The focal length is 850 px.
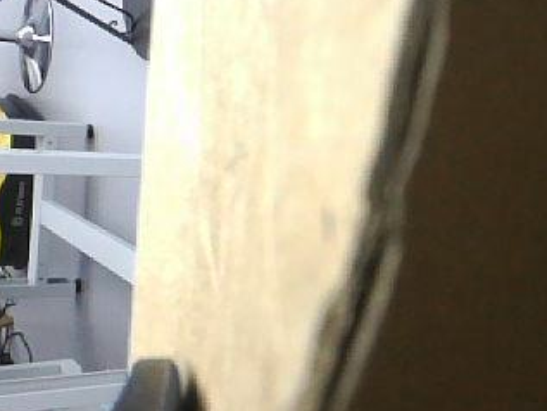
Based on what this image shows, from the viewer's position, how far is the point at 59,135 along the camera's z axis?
278.5 cm

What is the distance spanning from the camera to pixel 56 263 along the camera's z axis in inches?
118.29

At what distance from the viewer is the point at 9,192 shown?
3036mm

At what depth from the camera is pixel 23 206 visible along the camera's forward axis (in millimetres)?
3060

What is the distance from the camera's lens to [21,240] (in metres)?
3.09

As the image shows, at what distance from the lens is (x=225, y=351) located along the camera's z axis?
96 mm

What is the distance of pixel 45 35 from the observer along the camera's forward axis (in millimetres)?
3063
